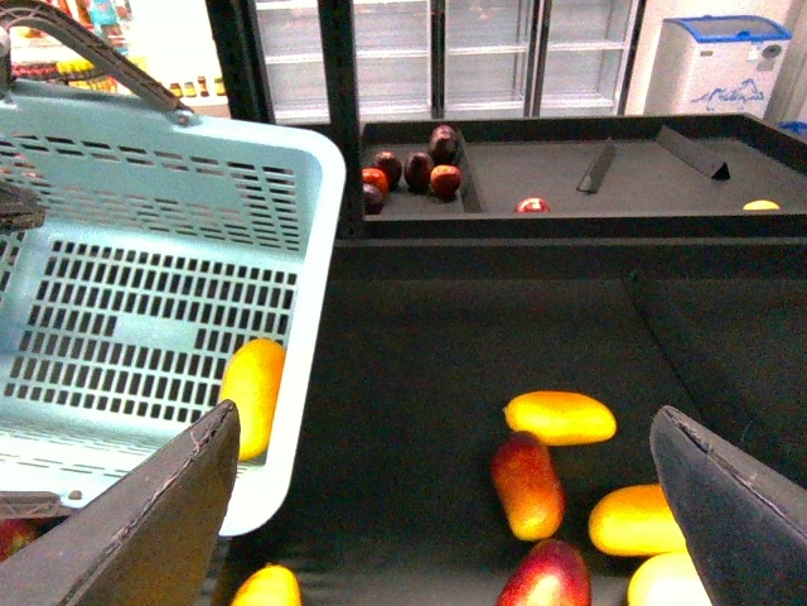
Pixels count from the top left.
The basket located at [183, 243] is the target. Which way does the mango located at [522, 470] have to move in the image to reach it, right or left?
left

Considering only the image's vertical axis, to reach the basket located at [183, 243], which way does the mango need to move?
up

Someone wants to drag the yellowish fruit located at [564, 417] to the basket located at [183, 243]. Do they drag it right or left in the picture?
left

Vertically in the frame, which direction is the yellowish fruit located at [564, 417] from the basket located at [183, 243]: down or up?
down

